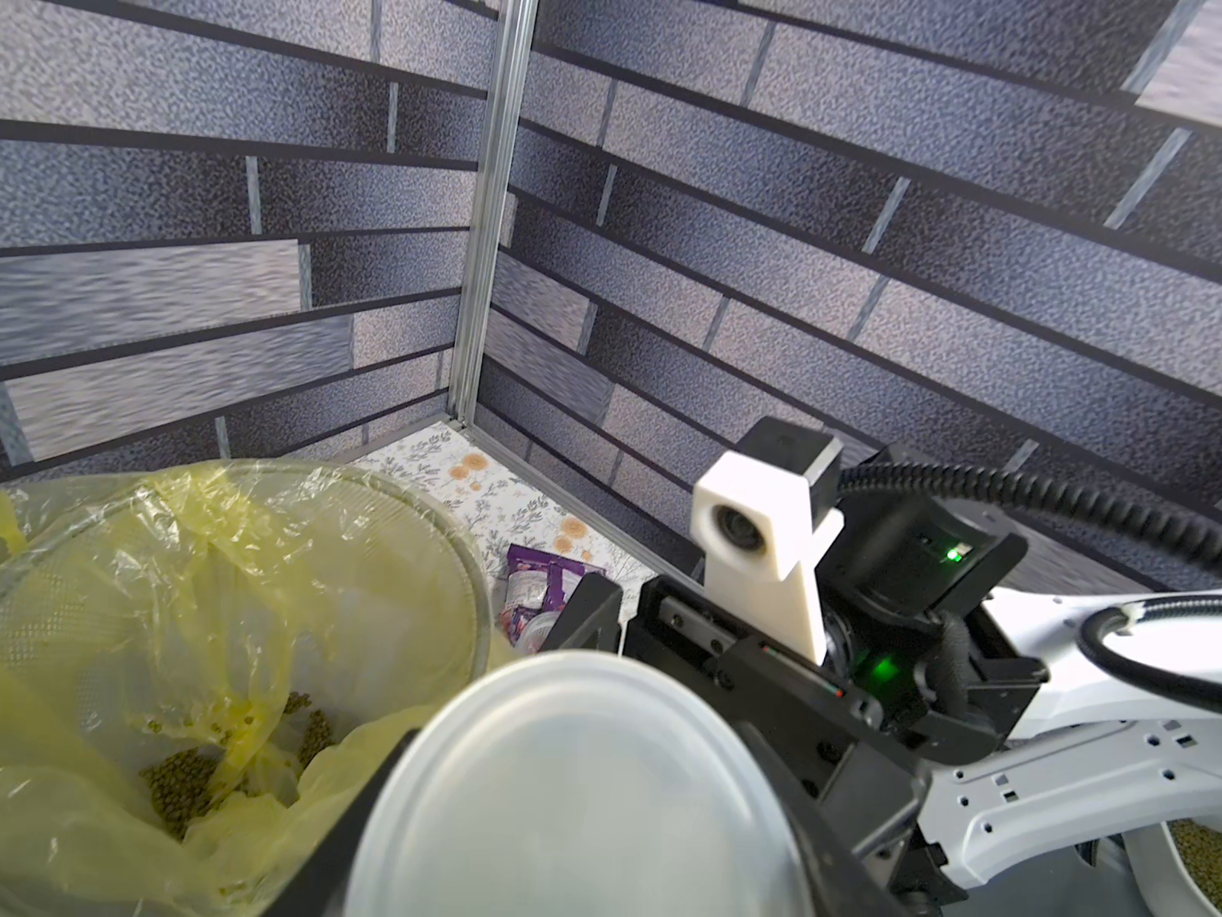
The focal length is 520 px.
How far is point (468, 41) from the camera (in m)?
0.650
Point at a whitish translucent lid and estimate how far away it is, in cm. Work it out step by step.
Location: (576, 794)
Edges: (386, 783), (767, 783)
Apparent size = 767 - 386 = 381 px
Physical size ≈ 5.5 cm
Distance = focal length * physical size / apparent size = 520 * 5.5 / 381 = 7.5 cm
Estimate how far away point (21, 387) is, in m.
0.449
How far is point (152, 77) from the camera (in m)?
0.427
